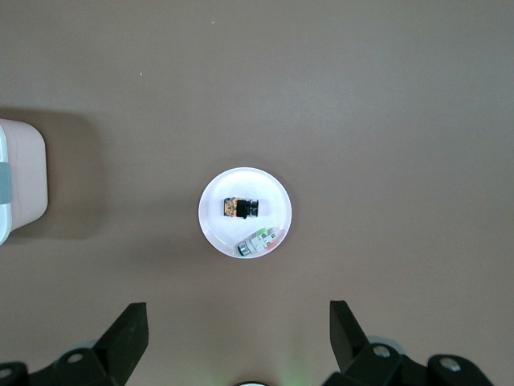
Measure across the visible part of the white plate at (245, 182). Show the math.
True size ≈ 18.4 cm
Edges: (198, 213), (291, 213)
Size in the image = 291 - 198 = 93 px
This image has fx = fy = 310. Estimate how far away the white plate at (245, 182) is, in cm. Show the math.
Depth = focal length × true size / size in the image = 310 × 18.4 / 93 = 61.3 cm
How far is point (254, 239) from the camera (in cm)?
60.9
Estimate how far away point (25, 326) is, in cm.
67.5
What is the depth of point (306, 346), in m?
0.678
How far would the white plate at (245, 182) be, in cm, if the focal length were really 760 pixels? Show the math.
Depth = focal length × true size / size in the image = 760 × 18.4 / 93 = 150.4 cm
